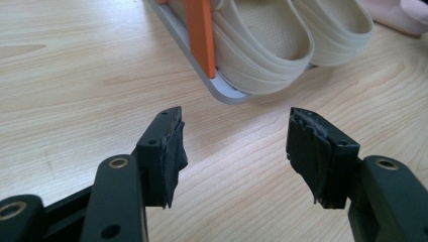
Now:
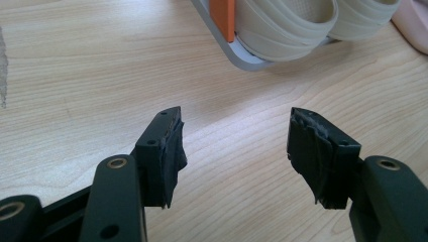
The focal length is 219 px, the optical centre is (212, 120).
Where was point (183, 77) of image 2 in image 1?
hidden
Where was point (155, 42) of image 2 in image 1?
[138, 83]
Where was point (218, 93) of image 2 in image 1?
[202, 130]
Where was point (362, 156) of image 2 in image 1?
hidden
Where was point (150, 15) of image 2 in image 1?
[132, 55]
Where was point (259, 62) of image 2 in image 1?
[242, 96]
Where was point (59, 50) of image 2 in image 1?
[39, 101]
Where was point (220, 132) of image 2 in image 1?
[205, 172]
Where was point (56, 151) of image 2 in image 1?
hidden
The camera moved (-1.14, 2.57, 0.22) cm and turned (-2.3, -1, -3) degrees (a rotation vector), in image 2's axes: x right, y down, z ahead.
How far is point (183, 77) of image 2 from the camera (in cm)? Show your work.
In image 1: hidden, so can't triangulate
Depth by eye ≈ 19.6 cm
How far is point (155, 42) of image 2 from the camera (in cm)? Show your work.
In image 1: (138, 83)
Lens distortion: small
With the camera's turn undone = (138, 83) rotated by (2.3, 1, 3) degrees = (144, 70)
Disparity in y = 70 - 42 = 28 px
Pixels from centre = 70 - 120 = -50 px
Depth = (focal length * move down - pixels from centre * move ahead) / disparity = (219 * 2.57 - (-50) * 0.22) / 28 = (562.83 - (-11)) / 28 = 573.83 / 28 = 20.5 cm
